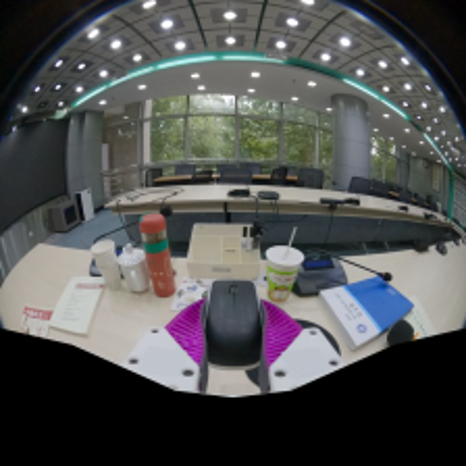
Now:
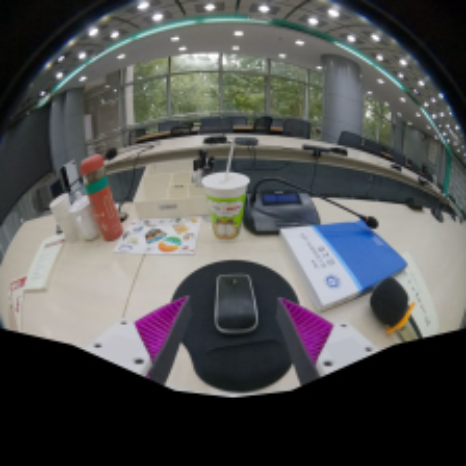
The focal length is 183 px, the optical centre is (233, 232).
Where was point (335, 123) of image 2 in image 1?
[346, 169]
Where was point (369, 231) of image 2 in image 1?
[385, 284]
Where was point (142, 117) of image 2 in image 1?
[157, 155]
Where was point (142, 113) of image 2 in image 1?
[157, 151]
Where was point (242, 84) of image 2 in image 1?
[254, 127]
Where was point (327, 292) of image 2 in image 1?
[359, 336]
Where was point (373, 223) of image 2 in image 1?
[388, 277]
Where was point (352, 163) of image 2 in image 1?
[364, 211]
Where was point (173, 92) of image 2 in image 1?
[188, 132]
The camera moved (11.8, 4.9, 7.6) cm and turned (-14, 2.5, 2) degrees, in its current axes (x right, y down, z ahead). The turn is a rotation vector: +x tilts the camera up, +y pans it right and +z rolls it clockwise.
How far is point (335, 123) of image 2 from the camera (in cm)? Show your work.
Match in image 1: (346, 169)
Lens distortion: too large to triangulate
Depth by eye ≈ 281.2 cm
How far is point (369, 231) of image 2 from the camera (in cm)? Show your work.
Match in image 1: (385, 284)
Lens distortion: too large to triangulate
Depth by eye ≈ 39.2 cm
